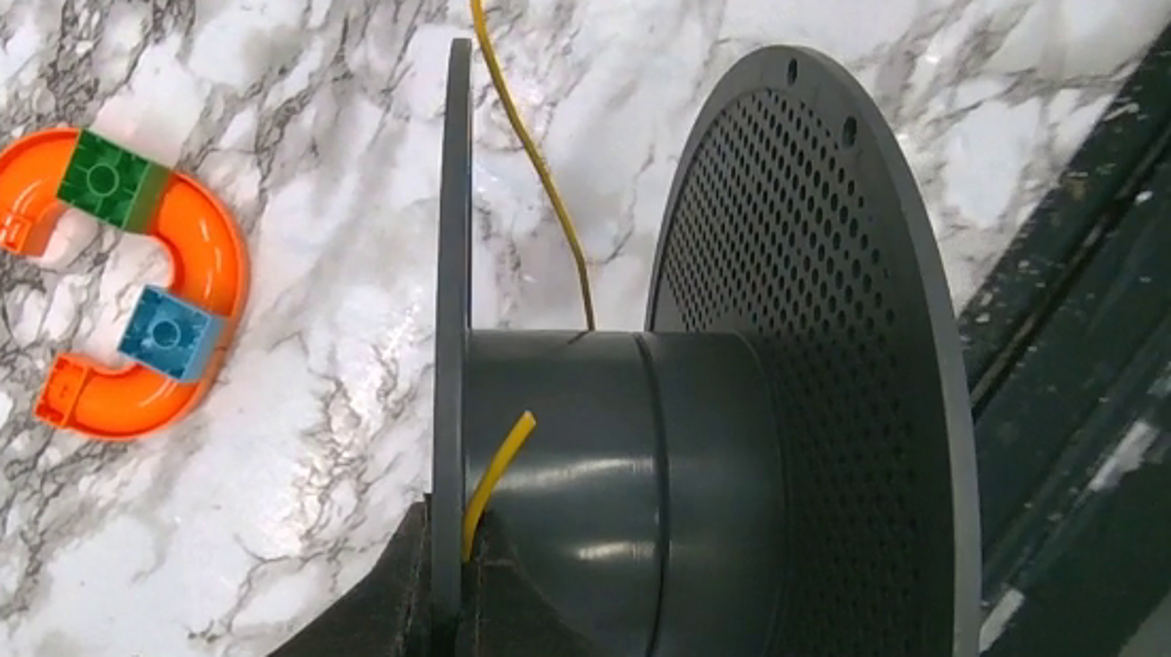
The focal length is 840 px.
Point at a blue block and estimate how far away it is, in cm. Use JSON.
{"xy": [173, 337], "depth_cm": 35.8}
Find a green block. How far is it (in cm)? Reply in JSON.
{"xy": [111, 183], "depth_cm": 35.0}
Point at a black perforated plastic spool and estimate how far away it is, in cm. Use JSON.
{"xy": [800, 251], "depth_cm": 15.2}
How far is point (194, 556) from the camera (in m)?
0.40
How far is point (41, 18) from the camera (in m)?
0.37
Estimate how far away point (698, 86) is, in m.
0.37
